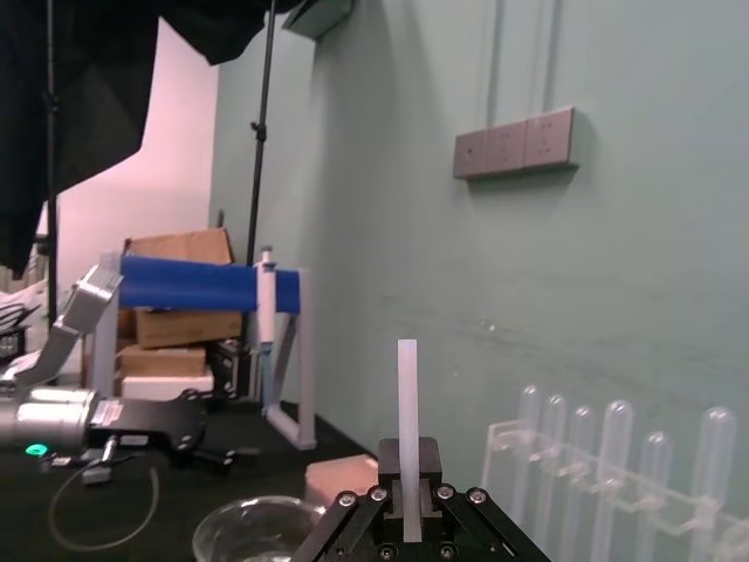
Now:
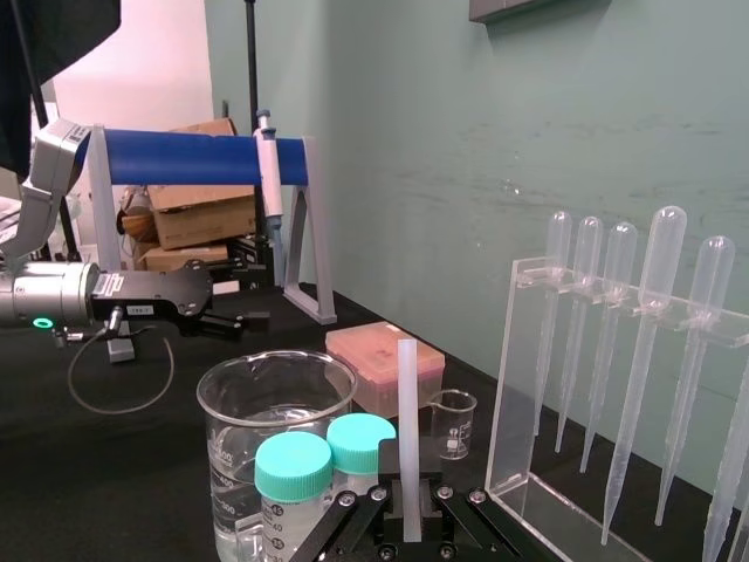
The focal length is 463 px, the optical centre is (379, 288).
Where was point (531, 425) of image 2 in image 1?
out of view
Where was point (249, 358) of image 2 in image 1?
[243, 503]
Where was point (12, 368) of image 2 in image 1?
out of view
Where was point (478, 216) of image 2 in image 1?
[455, 346]
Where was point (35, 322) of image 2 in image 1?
[29, 449]
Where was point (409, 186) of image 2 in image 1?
[391, 311]
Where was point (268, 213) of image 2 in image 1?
[261, 339]
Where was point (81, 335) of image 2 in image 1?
[67, 460]
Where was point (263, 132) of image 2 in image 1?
[264, 266]
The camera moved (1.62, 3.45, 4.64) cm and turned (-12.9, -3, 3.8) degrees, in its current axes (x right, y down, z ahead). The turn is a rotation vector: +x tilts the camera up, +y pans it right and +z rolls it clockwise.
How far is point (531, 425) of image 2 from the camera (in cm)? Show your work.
Match in image 1: out of view, so can't triangulate
Depth by eye ≈ 34.4 cm
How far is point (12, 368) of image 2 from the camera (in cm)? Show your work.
Match in image 1: out of view, so can't triangulate
Depth by eye ≈ 53.5 cm
